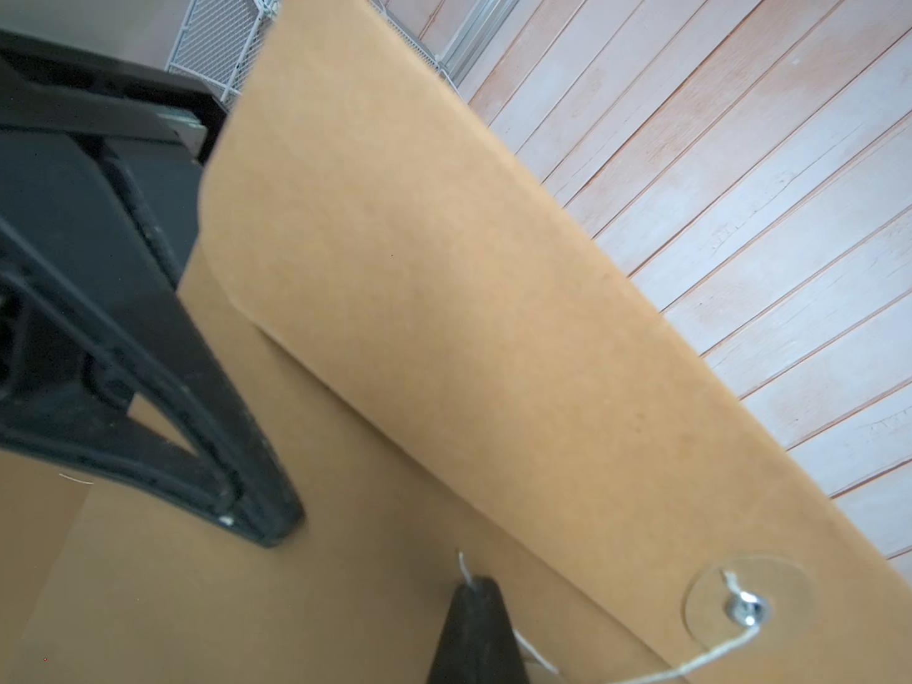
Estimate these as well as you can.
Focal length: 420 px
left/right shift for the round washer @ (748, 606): 5 centimetres to the right
